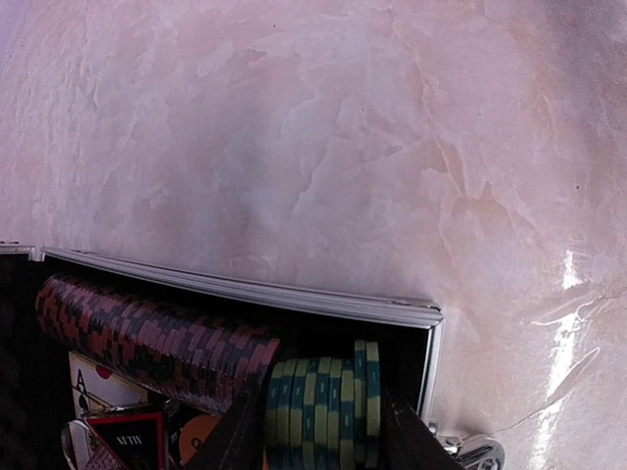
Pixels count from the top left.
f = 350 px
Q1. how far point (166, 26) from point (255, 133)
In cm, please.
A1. Estimated: 11.2 centimetres.

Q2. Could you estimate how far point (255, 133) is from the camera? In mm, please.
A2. Looks like 153 millimetres.

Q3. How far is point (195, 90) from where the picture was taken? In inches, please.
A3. 6.5 inches, roughly.

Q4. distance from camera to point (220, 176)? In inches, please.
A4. Point (220, 176) sits about 6.2 inches away.

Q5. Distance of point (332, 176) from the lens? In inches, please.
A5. Its depth is about 5.6 inches.

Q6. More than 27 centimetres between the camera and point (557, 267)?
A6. Nope.

